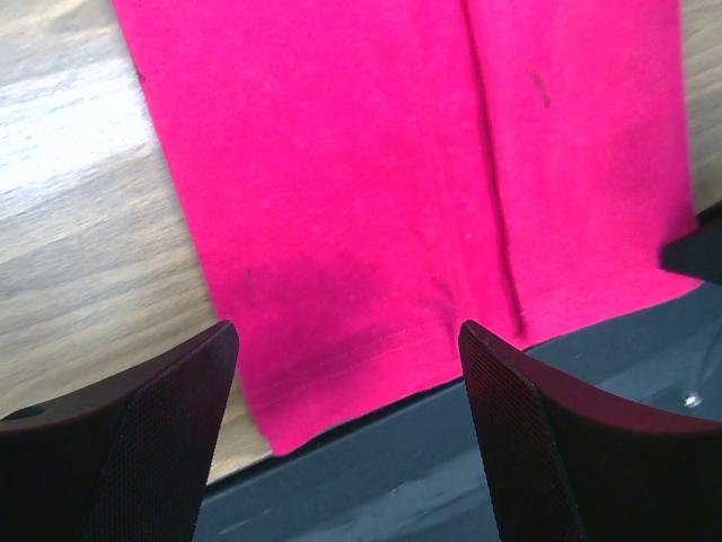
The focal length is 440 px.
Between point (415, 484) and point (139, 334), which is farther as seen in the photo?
point (415, 484)

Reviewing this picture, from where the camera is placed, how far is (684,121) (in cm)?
21.3

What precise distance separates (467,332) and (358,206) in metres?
0.068

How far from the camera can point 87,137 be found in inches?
5.89

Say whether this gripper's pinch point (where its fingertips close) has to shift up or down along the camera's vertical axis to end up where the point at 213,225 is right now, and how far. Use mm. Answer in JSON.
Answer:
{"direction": "up", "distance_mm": 38}

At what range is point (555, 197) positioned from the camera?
0.201 m

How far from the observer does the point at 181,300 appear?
170mm

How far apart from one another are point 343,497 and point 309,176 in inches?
5.96

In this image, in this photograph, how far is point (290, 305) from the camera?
0.180 metres

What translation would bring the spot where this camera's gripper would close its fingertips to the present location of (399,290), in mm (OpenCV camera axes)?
(22, -13, 42)

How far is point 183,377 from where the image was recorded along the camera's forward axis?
10.7 cm

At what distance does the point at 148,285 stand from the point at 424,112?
12.7 cm

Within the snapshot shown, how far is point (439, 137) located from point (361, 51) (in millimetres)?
45

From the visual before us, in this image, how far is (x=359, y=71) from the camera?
0.167 meters

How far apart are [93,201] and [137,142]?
0.085ft

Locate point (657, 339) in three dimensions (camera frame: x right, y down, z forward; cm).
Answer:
(16.4, 3.5, 24.5)

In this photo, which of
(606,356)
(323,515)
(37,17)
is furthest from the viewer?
(606,356)

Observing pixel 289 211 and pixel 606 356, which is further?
pixel 606 356

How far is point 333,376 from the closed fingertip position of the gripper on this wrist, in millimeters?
50

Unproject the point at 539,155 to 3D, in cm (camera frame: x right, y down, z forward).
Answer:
(7.8, -5.3, 19.4)

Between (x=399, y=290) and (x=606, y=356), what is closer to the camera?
(x=399, y=290)

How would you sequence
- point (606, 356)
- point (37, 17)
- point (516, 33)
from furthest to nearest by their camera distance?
point (606, 356), point (516, 33), point (37, 17)

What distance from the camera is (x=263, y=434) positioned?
188 mm

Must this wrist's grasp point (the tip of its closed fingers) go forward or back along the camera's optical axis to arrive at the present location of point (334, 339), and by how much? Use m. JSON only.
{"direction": "forward", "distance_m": 0.039}

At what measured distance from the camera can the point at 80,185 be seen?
152mm

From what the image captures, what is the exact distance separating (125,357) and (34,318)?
0.110 ft

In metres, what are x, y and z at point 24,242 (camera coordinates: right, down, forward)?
(-0.118, -0.012, 0.152)
